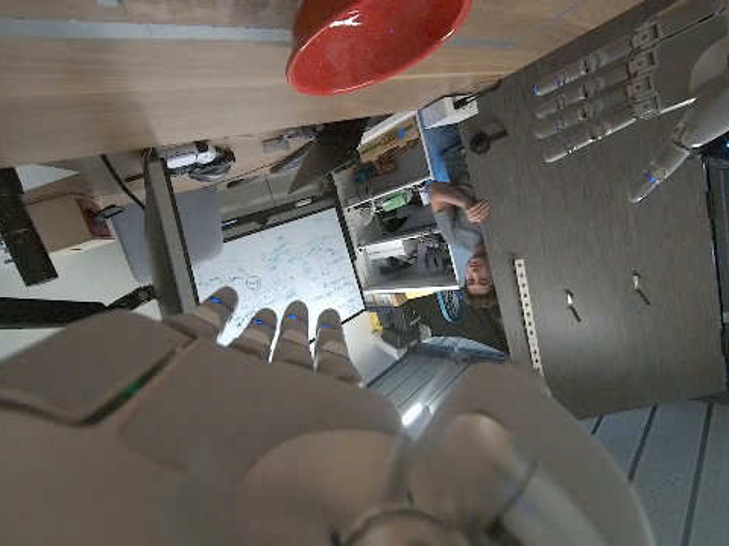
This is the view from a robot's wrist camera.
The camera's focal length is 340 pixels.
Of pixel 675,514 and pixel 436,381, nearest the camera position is pixel 675,514.
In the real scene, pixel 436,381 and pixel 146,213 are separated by 2.38 meters, point to point.
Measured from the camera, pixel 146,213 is 0.56 meters away.
